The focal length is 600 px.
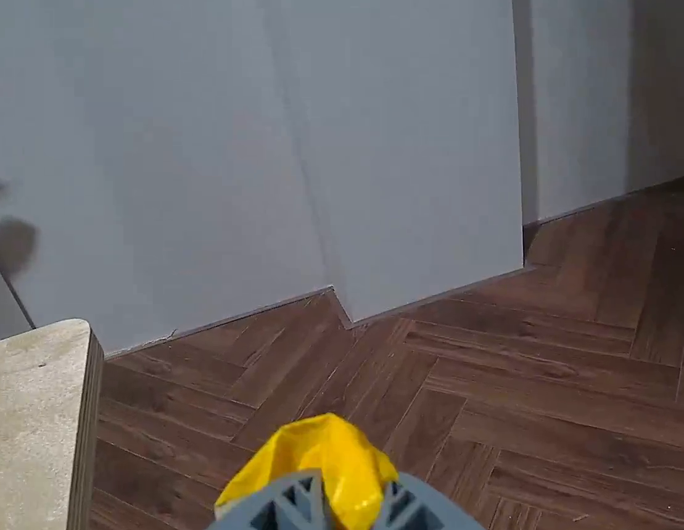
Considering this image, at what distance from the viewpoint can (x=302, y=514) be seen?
10.1 cm

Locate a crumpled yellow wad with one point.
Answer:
(324, 465)

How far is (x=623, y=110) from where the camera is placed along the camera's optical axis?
5.519 feet

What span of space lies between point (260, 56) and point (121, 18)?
307mm

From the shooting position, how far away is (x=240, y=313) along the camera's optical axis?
1.661m

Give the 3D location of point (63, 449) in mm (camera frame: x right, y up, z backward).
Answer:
(-114, -74, -234)

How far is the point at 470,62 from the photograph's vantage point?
130.9cm

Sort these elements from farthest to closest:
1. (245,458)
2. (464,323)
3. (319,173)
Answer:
(464,323) > (319,173) > (245,458)

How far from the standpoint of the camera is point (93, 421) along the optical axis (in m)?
0.268

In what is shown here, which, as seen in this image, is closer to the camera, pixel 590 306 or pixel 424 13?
pixel 424 13

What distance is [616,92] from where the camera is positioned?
164.7 centimetres

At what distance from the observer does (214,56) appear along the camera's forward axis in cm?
134.6

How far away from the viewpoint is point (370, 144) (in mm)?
1338

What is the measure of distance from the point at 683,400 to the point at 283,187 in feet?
3.365

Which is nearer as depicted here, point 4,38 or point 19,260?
point 4,38

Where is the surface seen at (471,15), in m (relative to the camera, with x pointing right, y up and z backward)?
(0.272, 0.531, -1.266)

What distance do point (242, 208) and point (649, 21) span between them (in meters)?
1.208

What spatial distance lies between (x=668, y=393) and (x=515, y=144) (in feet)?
2.179
